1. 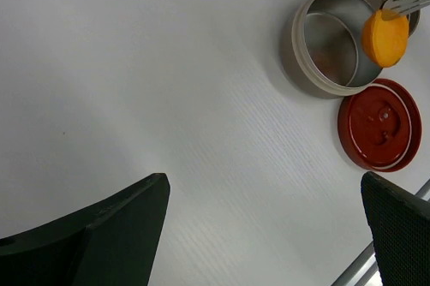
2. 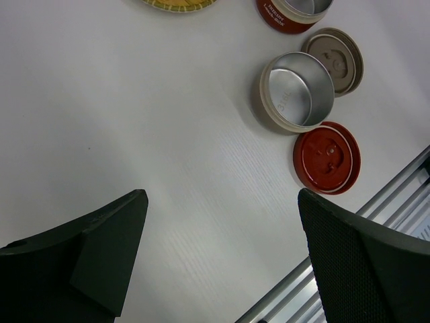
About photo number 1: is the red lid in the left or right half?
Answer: right
